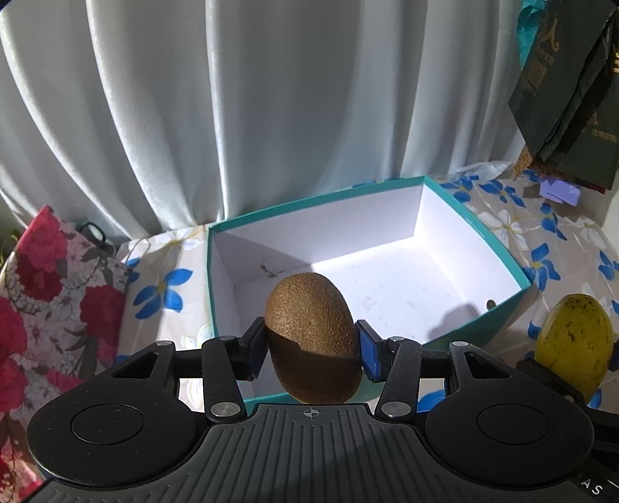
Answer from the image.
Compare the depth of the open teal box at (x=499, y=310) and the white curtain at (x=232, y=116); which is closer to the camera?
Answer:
the open teal box
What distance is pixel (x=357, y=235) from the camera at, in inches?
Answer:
15.4 inches
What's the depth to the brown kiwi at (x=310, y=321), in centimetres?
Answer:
12.3 centimetres
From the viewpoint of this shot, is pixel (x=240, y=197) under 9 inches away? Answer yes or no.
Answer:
no
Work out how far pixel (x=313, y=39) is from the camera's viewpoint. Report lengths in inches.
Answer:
12.8 inches
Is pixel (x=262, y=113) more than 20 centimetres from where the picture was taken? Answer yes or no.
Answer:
yes
